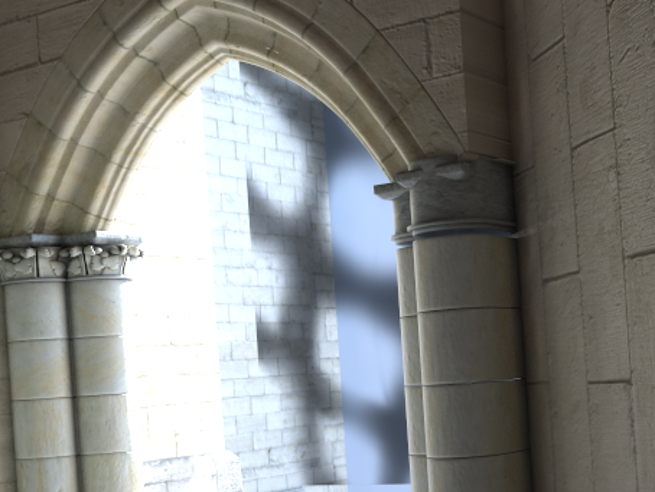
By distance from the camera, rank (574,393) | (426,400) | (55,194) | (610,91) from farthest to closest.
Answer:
1. (55,194)
2. (426,400)
3. (574,393)
4. (610,91)

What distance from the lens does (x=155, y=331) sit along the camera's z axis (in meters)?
5.86

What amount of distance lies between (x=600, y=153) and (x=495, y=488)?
1.11 meters

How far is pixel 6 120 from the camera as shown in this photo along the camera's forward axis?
5.18 metres

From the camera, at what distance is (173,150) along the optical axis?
612 cm

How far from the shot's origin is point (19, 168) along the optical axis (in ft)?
16.8

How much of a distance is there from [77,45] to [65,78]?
0.13 m

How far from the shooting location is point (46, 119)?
16.6 ft

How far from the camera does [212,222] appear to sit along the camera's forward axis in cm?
935

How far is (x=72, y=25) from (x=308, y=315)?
85.3 inches

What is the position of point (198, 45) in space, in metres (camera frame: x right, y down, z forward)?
(-0.47, -0.73, 4.84)

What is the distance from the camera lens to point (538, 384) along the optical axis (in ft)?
13.2

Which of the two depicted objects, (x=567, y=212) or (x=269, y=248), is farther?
(x=269, y=248)

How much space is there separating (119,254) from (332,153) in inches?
68.5

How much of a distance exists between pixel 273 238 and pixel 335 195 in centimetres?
44

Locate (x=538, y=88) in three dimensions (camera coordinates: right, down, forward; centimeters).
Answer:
(65, -48, 397)

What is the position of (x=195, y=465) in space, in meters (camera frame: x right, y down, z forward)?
(-0.62, 1.02, 5.92)

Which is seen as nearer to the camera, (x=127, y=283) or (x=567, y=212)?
(x=567, y=212)

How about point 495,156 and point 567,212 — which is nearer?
point 567,212

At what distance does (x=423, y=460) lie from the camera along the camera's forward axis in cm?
417

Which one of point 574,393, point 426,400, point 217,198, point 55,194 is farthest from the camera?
point 217,198

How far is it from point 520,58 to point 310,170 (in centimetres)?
261

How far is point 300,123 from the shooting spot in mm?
6689
